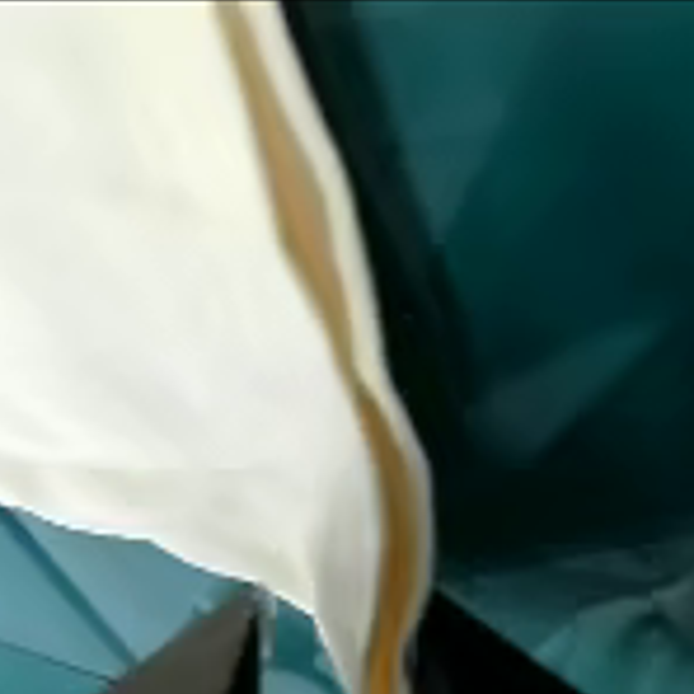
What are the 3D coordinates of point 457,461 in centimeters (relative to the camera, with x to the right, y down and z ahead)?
(1.4, 1.5, 13.6)

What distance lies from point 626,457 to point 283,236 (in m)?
0.046

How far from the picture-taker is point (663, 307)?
0.105m

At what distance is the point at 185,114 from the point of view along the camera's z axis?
0.111 m

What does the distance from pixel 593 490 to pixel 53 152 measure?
0.074 meters

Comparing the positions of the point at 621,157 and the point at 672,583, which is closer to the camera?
the point at 621,157

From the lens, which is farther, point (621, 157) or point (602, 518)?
point (602, 518)

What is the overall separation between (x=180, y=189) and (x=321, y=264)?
0.018m

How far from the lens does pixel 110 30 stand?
0.359 ft

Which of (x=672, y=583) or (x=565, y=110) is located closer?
(x=565, y=110)

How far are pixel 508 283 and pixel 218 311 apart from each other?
0.127 ft

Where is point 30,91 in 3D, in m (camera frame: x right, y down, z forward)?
(-0.035, -0.028, 0.119)

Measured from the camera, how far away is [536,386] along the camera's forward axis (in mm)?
120

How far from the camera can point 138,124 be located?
115 mm

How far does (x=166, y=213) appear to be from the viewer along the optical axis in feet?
0.404

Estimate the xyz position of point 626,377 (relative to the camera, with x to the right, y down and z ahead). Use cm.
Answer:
(2.9, 0.3, 11.4)

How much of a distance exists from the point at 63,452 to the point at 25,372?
0.058 feet

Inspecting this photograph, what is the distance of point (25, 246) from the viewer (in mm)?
140

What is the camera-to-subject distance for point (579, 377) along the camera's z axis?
11.7cm

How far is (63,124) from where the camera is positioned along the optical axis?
12.0 cm

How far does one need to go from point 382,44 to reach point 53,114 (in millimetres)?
41
